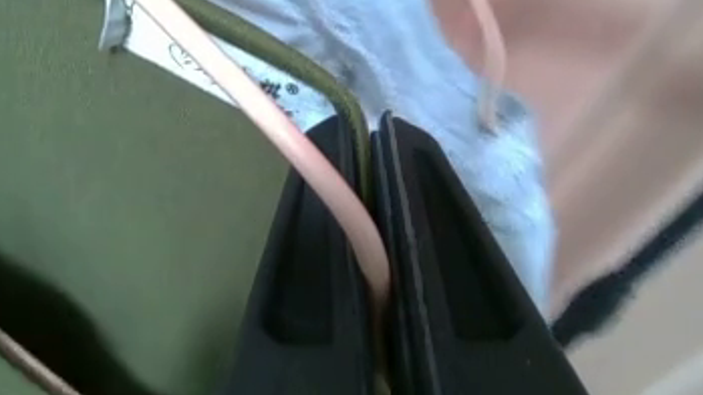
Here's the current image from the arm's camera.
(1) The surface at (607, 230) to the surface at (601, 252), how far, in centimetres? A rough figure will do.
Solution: 4 centimetres
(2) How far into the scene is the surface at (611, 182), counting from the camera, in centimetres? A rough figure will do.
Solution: 82 centimetres
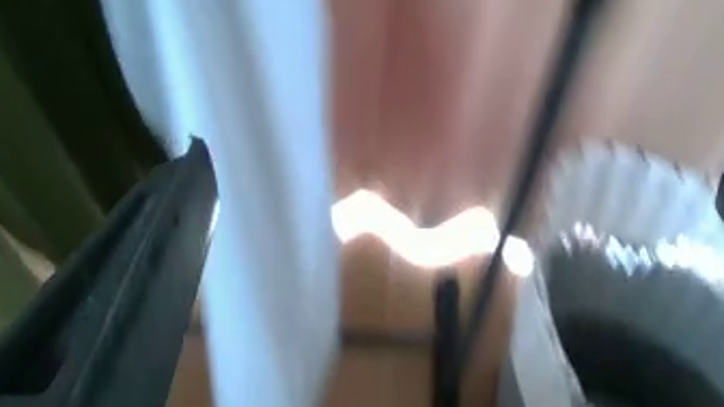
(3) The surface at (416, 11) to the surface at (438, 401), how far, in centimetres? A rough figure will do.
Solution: 52 centimetres
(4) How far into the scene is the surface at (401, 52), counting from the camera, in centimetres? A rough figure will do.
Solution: 91 centimetres
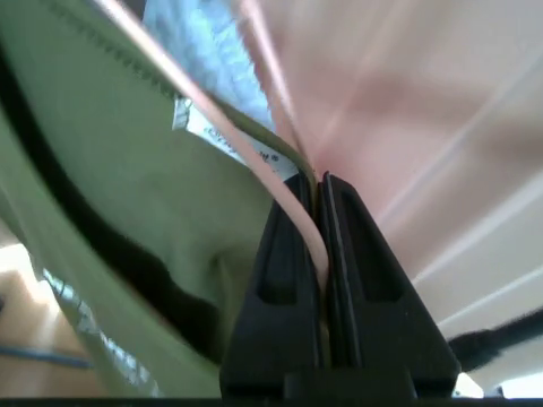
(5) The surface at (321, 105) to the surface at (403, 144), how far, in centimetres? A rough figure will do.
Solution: 14 centimetres
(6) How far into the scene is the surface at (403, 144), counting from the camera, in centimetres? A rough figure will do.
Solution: 55 centimetres
